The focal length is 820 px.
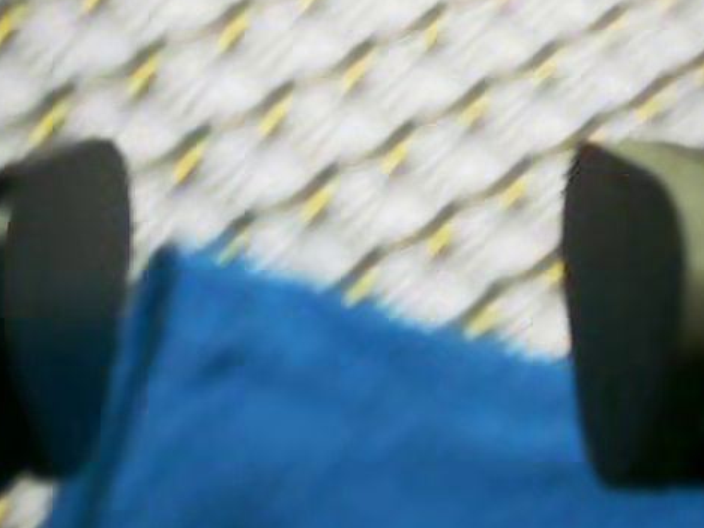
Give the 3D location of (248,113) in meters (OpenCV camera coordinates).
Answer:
(-0.030, -0.044, 0.237)

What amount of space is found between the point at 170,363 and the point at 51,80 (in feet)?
0.291

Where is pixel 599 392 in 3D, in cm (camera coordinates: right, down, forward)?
(2.9, 1.5, 9.5)

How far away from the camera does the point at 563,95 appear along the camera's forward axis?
10.23 inches

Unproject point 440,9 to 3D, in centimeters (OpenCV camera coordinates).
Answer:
(2.8, -8.0, 25.4)

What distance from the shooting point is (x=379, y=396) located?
0.221 metres

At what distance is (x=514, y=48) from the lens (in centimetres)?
25.8

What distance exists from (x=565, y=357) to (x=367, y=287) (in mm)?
63

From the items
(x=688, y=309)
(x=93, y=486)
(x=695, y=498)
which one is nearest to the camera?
(x=688, y=309)

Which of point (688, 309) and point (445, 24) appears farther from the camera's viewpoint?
point (445, 24)

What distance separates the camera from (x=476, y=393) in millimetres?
232

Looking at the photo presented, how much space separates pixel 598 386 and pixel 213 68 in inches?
6.74

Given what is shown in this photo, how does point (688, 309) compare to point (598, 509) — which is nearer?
point (688, 309)

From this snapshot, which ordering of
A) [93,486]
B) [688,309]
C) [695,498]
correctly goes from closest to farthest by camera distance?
[688,309]
[93,486]
[695,498]

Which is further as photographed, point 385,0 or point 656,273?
point 385,0

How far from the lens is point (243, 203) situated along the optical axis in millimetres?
233

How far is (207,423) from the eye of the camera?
20.2cm

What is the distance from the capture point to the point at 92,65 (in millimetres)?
228

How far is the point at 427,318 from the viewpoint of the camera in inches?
9.46

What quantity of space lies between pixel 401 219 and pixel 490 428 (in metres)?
0.065

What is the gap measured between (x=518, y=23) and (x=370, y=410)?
0.434ft

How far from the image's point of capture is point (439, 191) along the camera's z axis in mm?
246
